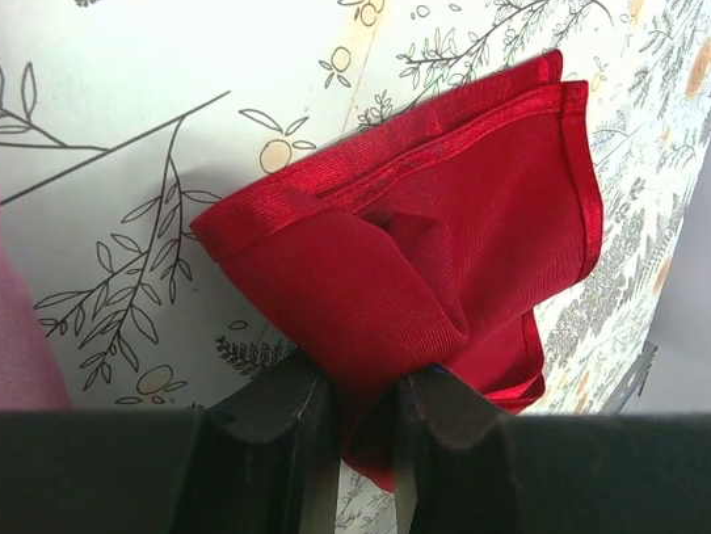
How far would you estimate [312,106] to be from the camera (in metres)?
0.117

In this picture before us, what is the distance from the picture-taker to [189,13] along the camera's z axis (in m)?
0.090

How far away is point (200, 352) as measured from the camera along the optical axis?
12.0cm

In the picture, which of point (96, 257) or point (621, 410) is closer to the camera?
point (96, 257)

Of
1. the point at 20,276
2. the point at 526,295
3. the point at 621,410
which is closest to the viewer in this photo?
the point at 20,276

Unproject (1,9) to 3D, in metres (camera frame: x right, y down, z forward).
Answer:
(-0.049, -0.036, 0.072)

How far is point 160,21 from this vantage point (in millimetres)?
87

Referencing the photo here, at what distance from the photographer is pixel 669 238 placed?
0.476 metres

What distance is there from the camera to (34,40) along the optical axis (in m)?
0.076

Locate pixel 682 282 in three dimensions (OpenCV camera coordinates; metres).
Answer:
(0.372, 0.018, 0.569)

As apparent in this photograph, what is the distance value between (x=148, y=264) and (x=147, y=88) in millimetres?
33

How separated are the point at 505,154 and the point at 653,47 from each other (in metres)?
0.152

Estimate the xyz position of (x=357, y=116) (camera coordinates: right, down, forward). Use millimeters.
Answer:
(1, -38, 129)

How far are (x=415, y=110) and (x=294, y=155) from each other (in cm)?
4.0

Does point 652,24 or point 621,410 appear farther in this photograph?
point 621,410

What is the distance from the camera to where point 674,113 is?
33.8 cm

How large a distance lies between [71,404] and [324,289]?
0.054 meters

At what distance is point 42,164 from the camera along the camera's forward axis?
0.083 m

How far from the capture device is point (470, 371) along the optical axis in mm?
206

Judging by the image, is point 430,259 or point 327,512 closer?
point 327,512

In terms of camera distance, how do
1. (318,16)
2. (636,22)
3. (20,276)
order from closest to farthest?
1. (20,276)
2. (318,16)
3. (636,22)

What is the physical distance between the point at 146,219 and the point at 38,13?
37 mm

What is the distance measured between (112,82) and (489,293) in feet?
0.460
